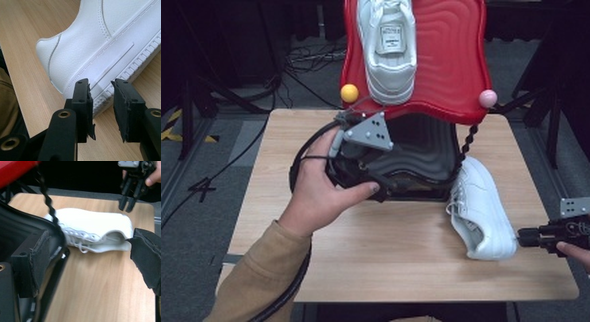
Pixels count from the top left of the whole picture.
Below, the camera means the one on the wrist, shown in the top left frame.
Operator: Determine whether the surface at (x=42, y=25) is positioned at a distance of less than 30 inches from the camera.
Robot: yes
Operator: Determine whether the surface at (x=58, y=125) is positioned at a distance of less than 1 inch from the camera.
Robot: no
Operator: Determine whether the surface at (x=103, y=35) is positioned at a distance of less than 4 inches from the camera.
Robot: no
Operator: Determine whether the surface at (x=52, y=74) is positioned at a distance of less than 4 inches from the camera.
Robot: no
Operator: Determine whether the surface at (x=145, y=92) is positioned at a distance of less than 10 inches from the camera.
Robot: yes
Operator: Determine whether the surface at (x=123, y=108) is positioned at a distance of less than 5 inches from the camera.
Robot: yes
